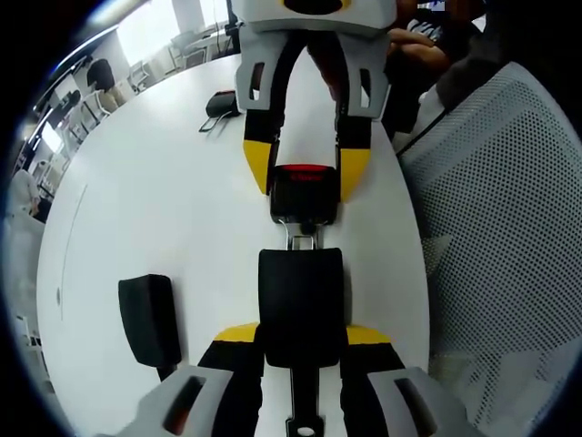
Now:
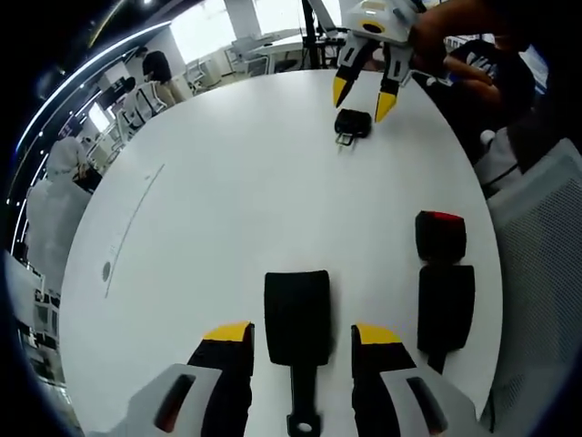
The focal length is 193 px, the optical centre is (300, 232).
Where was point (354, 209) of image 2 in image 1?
[207, 192]
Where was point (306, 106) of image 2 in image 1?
[199, 93]
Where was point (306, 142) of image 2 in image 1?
[184, 131]
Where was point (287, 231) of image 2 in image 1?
[150, 227]
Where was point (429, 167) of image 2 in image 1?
[314, 126]
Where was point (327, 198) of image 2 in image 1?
[185, 185]
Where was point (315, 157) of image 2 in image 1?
[186, 144]
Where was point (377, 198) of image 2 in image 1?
[235, 173]
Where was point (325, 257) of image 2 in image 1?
[175, 248]
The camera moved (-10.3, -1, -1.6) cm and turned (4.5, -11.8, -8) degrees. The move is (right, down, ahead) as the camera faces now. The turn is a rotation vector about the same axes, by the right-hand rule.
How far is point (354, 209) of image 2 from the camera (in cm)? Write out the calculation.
Same point in image 1: (207, 192)
Lens distortion: too large to triangulate
Depth ≈ 19.6 cm
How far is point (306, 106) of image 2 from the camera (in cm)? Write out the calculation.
Same point in image 1: (199, 93)
Lens distortion: too large to triangulate
Depth ≈ 31.6 cm
